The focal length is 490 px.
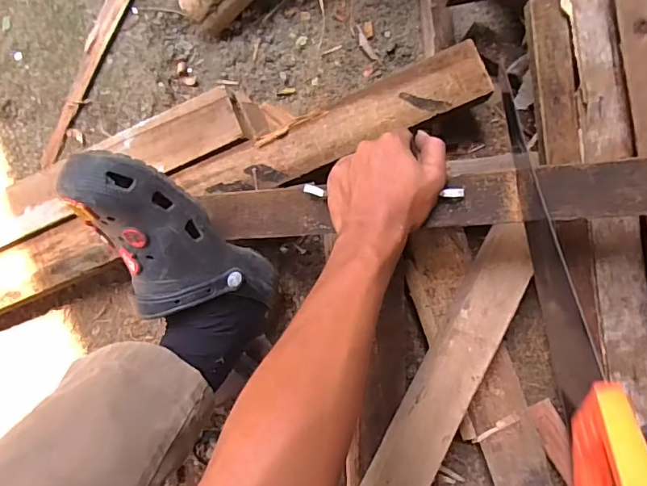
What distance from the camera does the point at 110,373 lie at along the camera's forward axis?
1.304 ft

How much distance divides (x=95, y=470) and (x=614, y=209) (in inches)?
17.45

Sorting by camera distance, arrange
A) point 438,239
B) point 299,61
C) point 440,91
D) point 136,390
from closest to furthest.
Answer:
point 136,390 → point 440,91 → point 438,239 → point 299,61

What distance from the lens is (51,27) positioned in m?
0.638

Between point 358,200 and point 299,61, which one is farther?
point 299,61

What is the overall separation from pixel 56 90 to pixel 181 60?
6.48 inches

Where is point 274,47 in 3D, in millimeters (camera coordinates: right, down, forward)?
(-62, -248, 625)

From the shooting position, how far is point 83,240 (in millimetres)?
563

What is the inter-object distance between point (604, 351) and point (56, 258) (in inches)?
24.21

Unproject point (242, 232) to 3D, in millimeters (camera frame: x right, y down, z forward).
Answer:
(-80, -11, 487)

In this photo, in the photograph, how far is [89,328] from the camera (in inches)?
24.44

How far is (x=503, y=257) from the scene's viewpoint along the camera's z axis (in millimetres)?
521

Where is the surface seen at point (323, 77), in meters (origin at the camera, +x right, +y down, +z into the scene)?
(0.001, -0.207, 0.616)

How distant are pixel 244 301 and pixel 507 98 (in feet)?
1.268

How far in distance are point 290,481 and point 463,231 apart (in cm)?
39.1

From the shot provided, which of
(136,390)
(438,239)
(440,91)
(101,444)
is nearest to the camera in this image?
(101,444)

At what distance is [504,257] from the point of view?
1.708ft

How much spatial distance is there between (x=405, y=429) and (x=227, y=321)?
0.700ft

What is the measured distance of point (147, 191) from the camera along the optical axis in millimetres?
396

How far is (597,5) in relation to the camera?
478 millimetres

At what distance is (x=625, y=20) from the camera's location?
46.5 centimetres

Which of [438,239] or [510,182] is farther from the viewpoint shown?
[438,239]

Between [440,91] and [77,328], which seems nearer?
[440,91]
